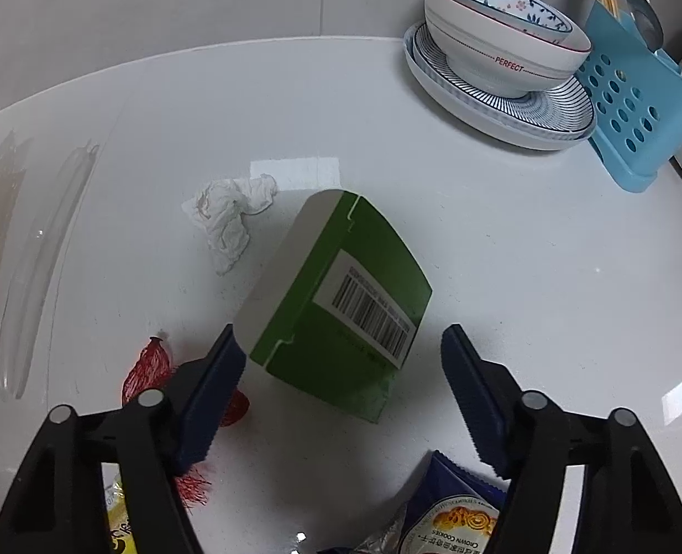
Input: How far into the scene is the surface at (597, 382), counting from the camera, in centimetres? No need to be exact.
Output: Approx. 17 cm
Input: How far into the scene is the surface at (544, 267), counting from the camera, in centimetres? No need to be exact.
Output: Approx. 20 cm
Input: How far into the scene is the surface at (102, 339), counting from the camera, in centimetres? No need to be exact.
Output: Approx. 16 cm
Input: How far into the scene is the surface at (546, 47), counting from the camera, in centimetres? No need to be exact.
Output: Approx. 16 cm
